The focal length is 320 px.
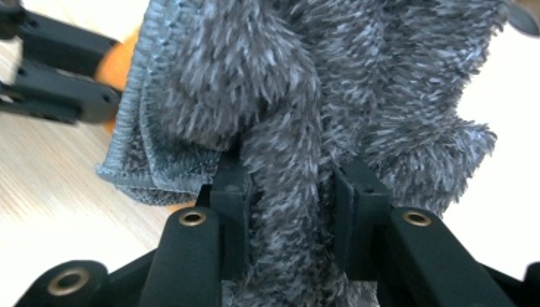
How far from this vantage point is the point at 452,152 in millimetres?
91

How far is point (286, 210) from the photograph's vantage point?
0.267 ft

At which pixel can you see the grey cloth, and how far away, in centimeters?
(316,65), 8.1 centimeters

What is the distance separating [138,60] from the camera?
0.073m

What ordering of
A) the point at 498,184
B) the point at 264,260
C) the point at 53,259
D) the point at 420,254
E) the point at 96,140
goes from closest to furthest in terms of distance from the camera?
the point at 420,254
the point at 264,260
the point at 53,259
the point at 96,140
the point at 498,184

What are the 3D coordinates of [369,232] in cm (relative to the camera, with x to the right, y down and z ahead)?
(2.3, 1.8, 7.5)

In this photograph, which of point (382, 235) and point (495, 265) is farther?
point (495, 265)

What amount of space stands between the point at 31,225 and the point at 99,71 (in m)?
0.110

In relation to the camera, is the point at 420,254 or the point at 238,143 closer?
the point at 420,254

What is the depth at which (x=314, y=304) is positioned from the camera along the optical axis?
0.292 feet

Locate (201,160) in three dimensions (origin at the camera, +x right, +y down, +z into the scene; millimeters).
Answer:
(-20, 2, 91)

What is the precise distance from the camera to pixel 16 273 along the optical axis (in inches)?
6.64

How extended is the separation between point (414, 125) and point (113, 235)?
16.8cm

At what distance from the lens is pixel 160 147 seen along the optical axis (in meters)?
0.083

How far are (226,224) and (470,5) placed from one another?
76 millimetres

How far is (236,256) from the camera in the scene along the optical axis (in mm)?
75

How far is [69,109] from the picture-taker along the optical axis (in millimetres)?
117

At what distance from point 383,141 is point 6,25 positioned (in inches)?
5.35
